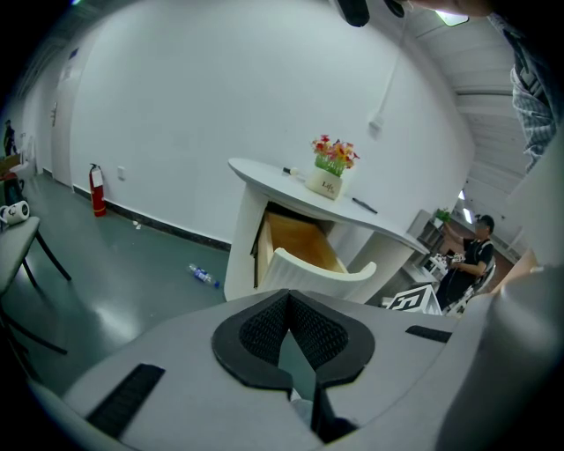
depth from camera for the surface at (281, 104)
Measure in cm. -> 61.1 centimetres, roughly.
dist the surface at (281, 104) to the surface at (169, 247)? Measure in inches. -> Somewhere around 48.7 inches.
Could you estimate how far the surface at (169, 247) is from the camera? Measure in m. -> 0.827 metres or so.
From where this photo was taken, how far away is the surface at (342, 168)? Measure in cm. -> Somewhere near 40.2 centimetres.
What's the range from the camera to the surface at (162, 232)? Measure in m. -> 0.894 metres from the camera.
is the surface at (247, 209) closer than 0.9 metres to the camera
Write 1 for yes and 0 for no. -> 1
